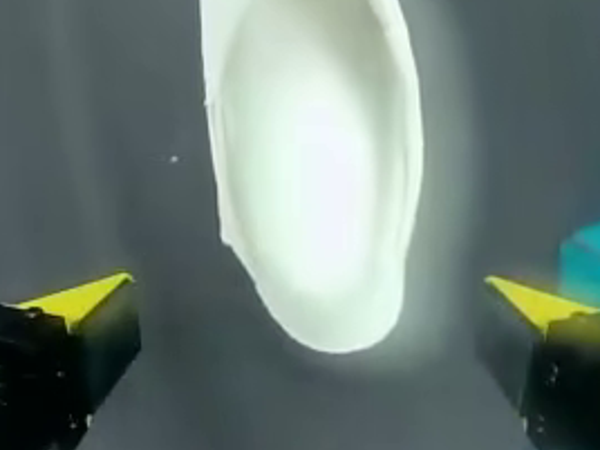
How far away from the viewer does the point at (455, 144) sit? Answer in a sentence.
The picture puts the point at (455, 144) at a depth of 25.5 centimeters.
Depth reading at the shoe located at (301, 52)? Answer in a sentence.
From the lens, the shoe located at (301, 52) is about 15.1 centimeters away.
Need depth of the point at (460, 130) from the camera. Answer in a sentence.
The point at (460, 130) is at a depth of 25.3 centimeters.
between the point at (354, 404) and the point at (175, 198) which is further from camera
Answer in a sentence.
Of the point at (354, 404) and the point at (175, 198), the one with the larger depth is the point at (354, 404).
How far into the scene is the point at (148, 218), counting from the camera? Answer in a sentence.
The camera's distance to the point at (148, 218) comes out to 25.4 centimeters.
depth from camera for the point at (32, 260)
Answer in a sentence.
The point at (32, 260) sits 25.7 centimeters from the camera.
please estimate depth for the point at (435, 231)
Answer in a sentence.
From the look of it, the point at (435, 231) is 26.9 centimeters from the camera.
